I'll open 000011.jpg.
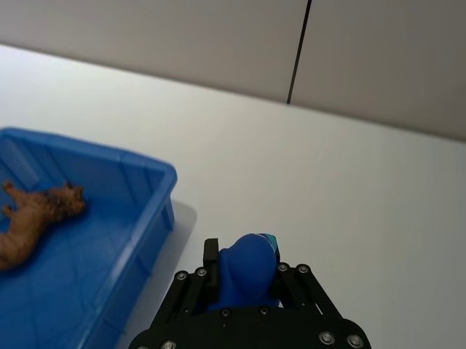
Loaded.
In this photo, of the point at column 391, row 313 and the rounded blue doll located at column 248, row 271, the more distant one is the point at column 391, row 313.
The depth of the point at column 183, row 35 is 15.8 inches.
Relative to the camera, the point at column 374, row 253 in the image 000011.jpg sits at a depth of 10.8 inches.
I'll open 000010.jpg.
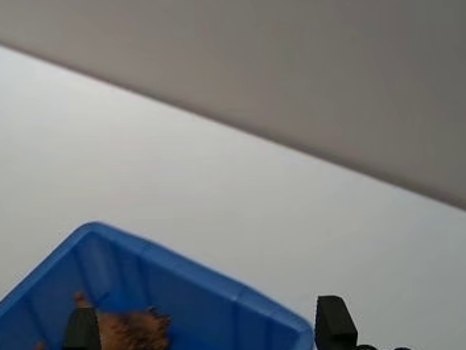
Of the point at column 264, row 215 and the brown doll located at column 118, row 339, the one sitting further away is the point at column 264, row 215.
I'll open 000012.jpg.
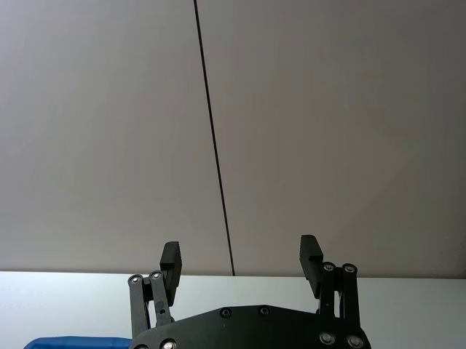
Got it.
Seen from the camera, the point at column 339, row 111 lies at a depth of 17.5 inches.
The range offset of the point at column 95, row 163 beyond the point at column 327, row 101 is 4.7 inches.
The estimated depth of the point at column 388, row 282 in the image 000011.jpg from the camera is 10.1 inches.
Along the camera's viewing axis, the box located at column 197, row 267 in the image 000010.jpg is 13.0 inches out.
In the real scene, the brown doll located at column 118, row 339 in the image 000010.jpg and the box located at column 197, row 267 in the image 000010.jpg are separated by 2.9 inches, point to point.
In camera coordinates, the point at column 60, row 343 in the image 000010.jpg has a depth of 14.1 inches.
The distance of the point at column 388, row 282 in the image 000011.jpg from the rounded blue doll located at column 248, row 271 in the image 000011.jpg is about 7.1 inches.
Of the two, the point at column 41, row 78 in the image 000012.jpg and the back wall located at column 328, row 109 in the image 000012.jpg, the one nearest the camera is the back wall located at column 328, row 109 in the image 000012.jpg.
